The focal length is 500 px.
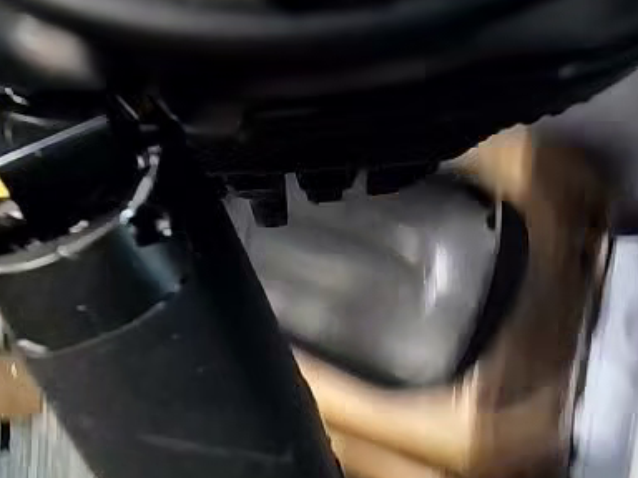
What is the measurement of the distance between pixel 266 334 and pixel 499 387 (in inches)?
10.07

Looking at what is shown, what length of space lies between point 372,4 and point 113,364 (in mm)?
50

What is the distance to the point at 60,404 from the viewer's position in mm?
64

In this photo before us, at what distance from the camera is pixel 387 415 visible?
0.310 meters

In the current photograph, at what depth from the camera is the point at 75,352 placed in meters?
0.060

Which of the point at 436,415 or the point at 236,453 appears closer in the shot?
the point at 236,453

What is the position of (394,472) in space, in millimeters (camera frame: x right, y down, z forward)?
(46, 143, 301)

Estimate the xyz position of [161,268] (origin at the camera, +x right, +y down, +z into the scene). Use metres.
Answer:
(-0.019, 0.003, 0.059)

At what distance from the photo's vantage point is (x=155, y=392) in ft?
0.207

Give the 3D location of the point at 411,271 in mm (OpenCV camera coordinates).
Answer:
(56, 20, 316)

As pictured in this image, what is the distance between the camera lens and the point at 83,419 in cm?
6.4

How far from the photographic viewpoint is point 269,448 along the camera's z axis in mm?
71

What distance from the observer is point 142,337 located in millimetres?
60

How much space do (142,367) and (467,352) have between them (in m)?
0.253

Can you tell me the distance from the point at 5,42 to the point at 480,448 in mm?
301

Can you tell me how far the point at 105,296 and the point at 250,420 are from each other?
2.7 cm

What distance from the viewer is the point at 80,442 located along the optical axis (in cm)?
6.7

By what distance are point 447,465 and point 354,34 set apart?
11.17 inches

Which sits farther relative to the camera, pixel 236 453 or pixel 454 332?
pixel 454 332

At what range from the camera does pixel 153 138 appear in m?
0.061

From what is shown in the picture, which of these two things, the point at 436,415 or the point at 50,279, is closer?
the point at 50,279
